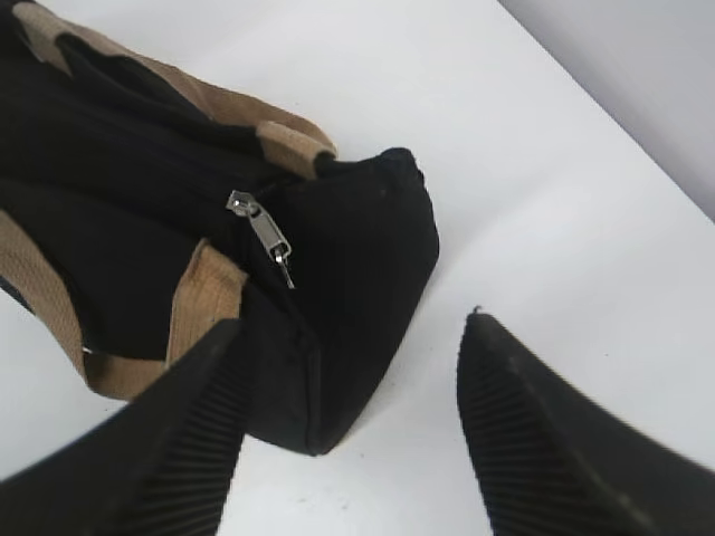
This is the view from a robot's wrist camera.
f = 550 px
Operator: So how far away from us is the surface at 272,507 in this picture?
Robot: The depth is 34 cm.
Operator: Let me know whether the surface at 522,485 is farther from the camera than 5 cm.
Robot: Yes.
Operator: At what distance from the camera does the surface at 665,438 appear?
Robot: Roughly 35 cm.
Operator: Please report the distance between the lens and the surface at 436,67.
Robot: Looks like 42 cm.
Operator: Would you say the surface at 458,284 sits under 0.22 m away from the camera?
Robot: No.
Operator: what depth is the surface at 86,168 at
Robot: I'd estimate 32 cm.
